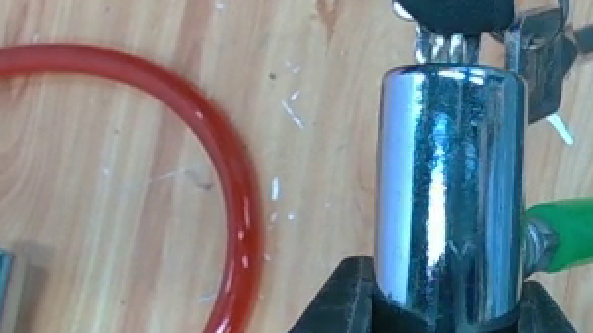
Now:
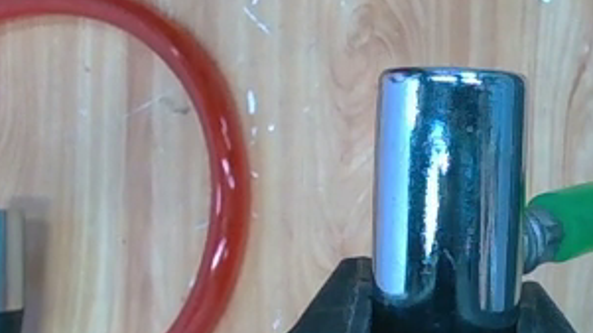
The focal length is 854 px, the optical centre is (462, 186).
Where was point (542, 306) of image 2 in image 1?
on the gripper
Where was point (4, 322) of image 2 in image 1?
out of view
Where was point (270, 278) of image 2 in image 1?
out of view
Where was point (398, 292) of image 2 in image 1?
moved
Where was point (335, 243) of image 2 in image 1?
out of view
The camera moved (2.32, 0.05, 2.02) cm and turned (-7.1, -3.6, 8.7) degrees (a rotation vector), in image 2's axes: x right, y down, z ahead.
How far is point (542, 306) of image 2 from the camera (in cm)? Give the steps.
Match in image 1: it moves with the camera, so can't triangulate
Depth ≈ 12.5 cm
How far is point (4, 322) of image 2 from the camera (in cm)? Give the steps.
Match in image 1: out of view, so can't triangulate
Depth ≈ 32.4 cm
